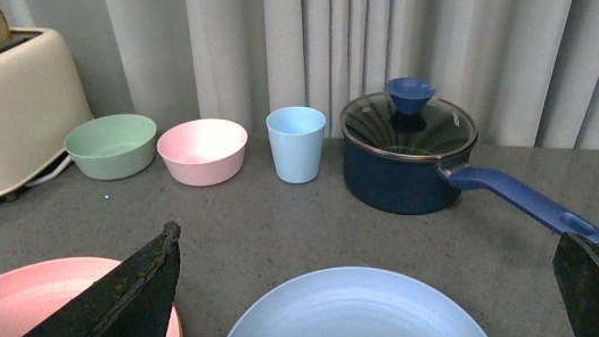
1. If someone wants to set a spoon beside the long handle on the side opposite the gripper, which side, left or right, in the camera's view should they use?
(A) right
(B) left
A
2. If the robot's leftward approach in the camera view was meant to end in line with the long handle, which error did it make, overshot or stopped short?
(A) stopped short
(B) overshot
B
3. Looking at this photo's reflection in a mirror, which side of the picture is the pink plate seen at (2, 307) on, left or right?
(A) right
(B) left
A
